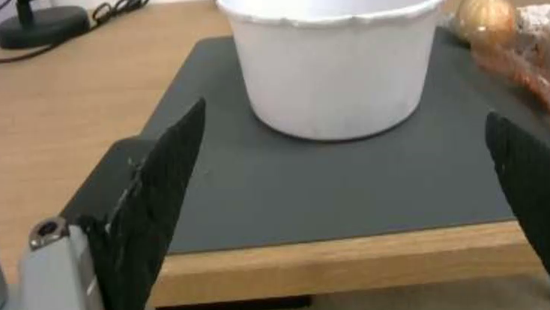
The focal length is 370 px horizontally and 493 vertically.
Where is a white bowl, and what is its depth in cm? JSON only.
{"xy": [335, 46], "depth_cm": 28.7}
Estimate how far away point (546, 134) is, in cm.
32.1
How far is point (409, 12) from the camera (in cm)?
28.4
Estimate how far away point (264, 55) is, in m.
0.308
